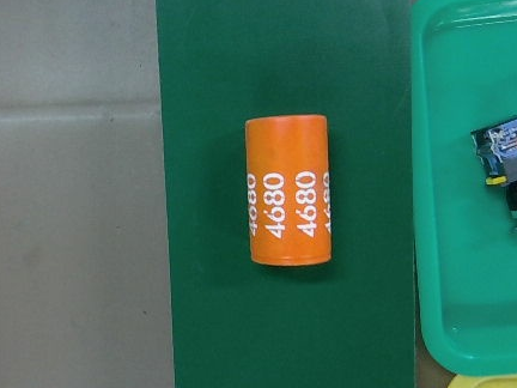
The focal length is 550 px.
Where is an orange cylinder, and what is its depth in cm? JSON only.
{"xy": [287, 158], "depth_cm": 30.4}
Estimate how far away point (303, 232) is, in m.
0.31
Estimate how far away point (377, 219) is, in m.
0.33
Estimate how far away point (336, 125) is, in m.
0.33
